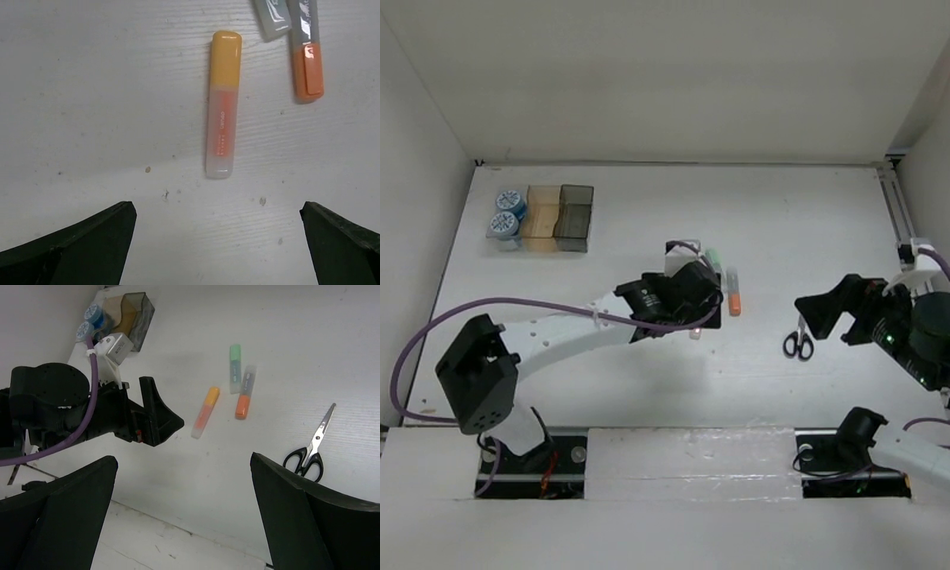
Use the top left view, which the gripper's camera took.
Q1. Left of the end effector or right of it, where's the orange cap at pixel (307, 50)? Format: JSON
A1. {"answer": "right"}

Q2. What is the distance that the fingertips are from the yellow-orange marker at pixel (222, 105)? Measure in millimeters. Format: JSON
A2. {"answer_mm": 111}

